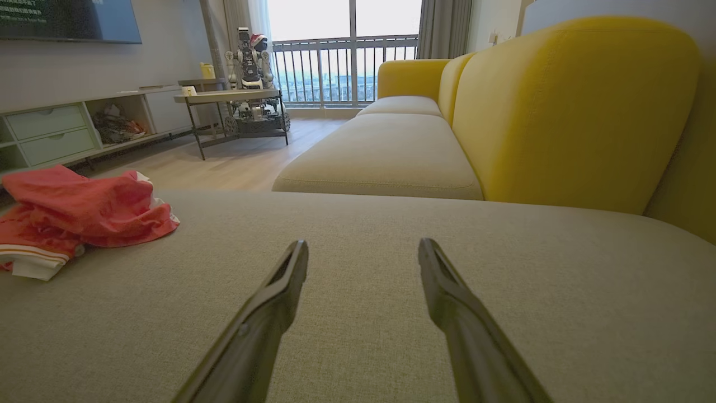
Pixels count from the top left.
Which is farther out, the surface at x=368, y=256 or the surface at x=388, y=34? The surface at x=388, y=34
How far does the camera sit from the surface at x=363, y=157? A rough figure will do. 78 cm
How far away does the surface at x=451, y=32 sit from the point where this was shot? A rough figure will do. 316 cm
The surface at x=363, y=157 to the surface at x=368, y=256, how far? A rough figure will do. 51 cm
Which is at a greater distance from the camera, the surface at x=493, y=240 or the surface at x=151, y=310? The surface at x=493, y=240
